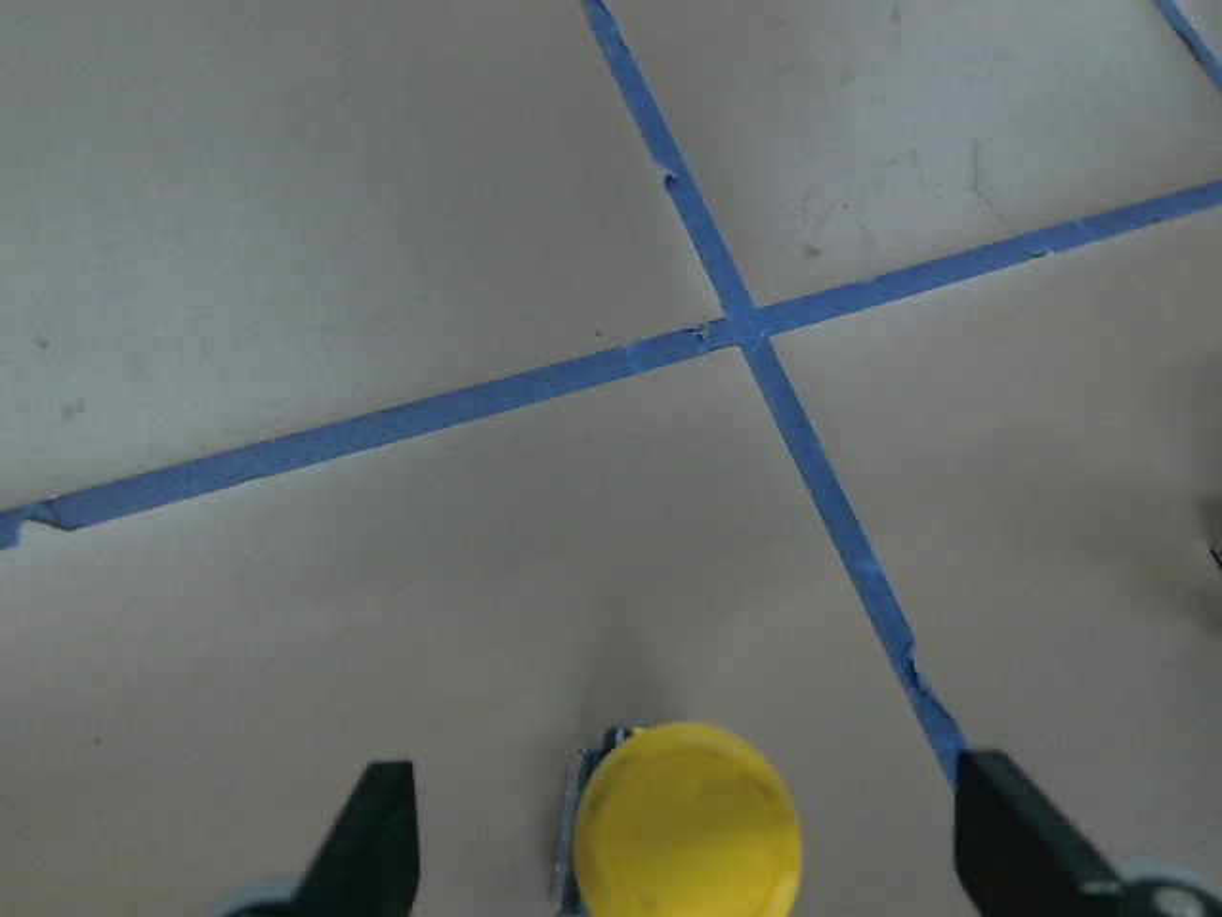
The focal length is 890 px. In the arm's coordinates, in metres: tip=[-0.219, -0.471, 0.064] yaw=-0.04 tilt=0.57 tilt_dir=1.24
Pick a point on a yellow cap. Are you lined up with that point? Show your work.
Yellow cap: at (690, 831)
Going straight down, the gripper lands at: (661, 786)
Offset right in the picture ≈ 0.006 m
Offset up in the picture ≈ -0.009 m
Picture right, in the arm's axes = (cos(yaw), sin(yaw)) = (cos(-0.04), sin(-0.04)) = (0.999, -0.040)
Picture up, in the arm's axes = (-sin(yaw), cos(yaw)) = (0.040, 0.999)
Move = offset right × picture right + offset up × picture up = 0.006 × (0.999, -0.040) + (-0.009) × (0.040, 0.999) = (0.006, -0.009) m
Goal = tip + move = (-0.219, -0.471) + (0.006, -0.009) = (-0.213, -0.480) m
Distance to move = √(0.006² + (-0.009)²) = 0.011 m
Lined up (within 0.02 m)? 0.011 < 0.02, so yes
